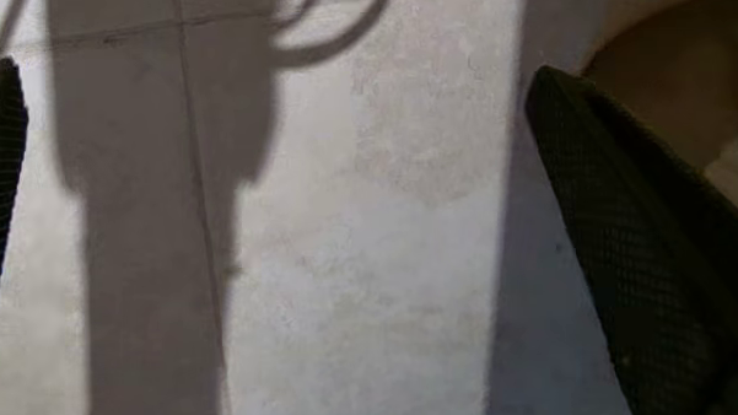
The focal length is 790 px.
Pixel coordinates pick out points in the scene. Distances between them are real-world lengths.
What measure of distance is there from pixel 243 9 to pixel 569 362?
356mm

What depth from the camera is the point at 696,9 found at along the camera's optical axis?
17.40 inches

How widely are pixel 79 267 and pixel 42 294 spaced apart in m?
0.03

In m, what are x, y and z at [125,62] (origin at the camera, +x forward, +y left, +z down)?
(0.361, 0.116, -0.069)

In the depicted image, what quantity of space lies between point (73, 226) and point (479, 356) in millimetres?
288

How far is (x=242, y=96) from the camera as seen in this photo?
1.288ft

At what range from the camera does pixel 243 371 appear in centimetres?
49.5

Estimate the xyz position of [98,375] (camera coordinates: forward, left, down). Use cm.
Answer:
(46.0, 16.0, 10.0)

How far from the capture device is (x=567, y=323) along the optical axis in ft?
1.87

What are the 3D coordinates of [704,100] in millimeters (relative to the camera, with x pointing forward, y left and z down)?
(396, -153, -51)

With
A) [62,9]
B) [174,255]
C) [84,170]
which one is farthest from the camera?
[174,255]

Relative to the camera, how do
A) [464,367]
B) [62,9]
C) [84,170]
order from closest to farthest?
[62,9], [84,170], [464,367]

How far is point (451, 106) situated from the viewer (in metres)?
0.44

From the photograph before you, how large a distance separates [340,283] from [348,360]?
6.4cm

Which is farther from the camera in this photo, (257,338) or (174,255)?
(257,338)

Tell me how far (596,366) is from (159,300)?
1.051 ft

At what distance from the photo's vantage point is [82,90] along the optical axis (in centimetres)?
36.2

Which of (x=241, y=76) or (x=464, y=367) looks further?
(x=464, y=367)

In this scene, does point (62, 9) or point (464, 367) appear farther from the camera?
point (464, 367)

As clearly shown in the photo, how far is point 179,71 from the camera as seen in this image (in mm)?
373

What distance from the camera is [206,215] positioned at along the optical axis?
1.393ft

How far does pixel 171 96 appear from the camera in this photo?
37.9 cm

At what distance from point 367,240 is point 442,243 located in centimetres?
4.9
